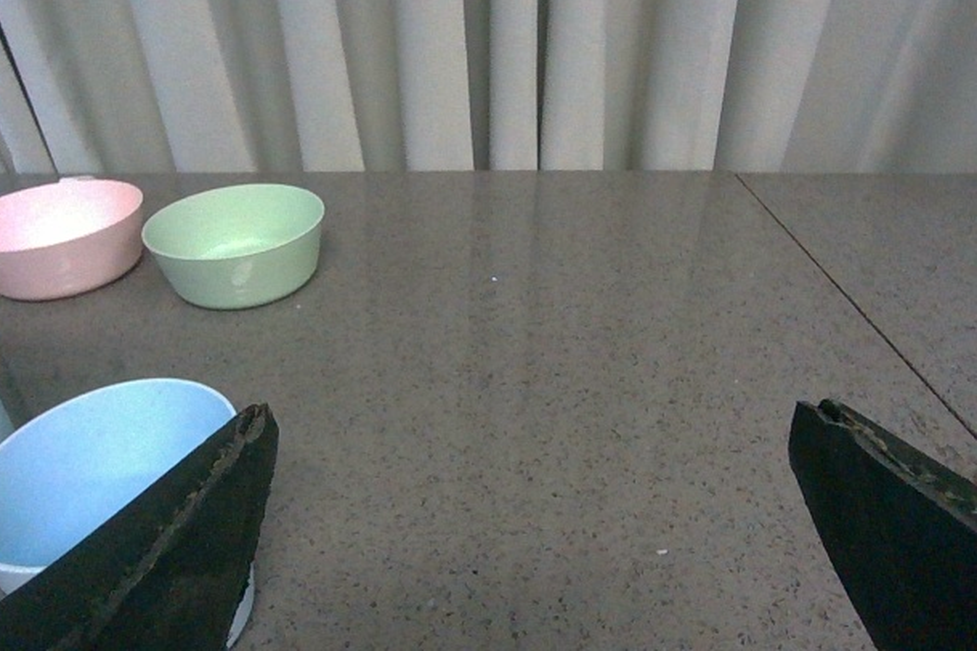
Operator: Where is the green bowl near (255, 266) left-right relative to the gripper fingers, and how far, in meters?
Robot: Left: 0.140 meters.
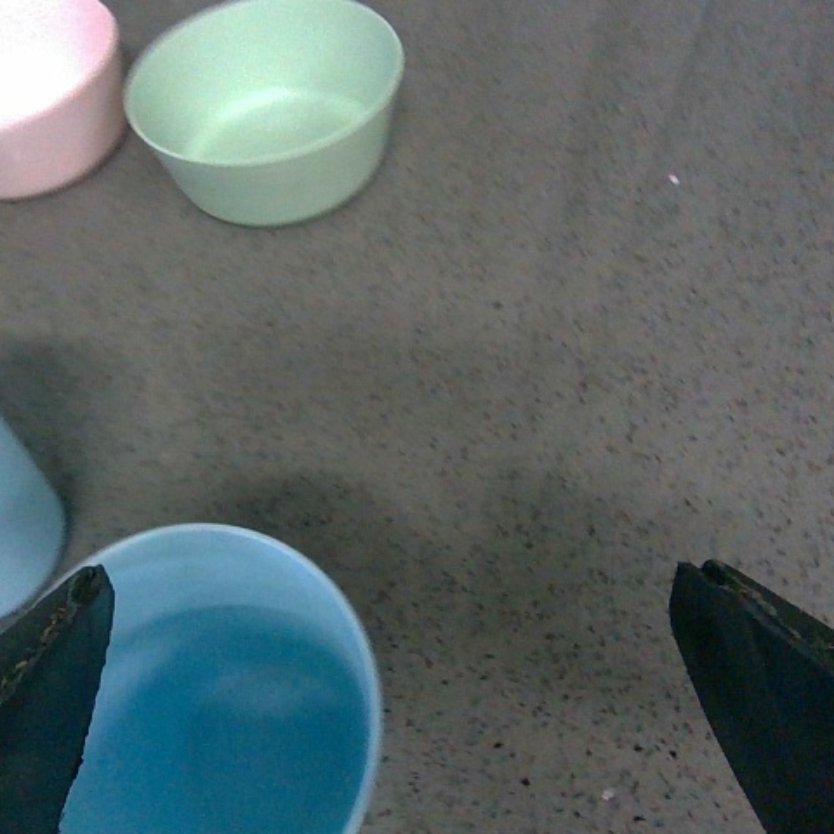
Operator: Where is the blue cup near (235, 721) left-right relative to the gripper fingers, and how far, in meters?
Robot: Left: 0.032 meters.
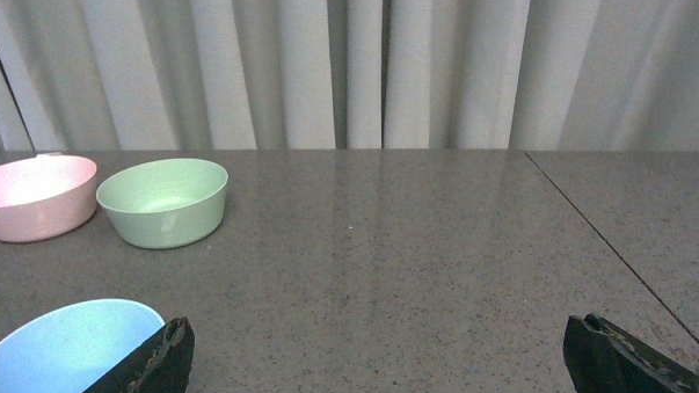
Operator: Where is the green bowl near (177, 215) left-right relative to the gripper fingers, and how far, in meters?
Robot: Left: 0.139 meters.
